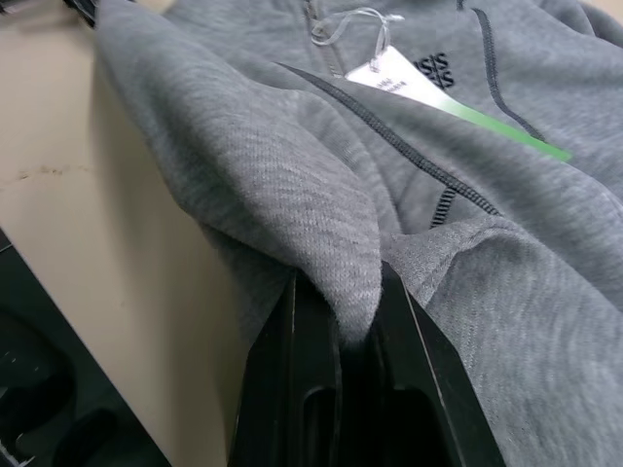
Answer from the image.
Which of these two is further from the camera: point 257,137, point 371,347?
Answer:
point 257,137
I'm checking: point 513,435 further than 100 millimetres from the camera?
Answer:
No.
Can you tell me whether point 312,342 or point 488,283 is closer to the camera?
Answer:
point 312,342
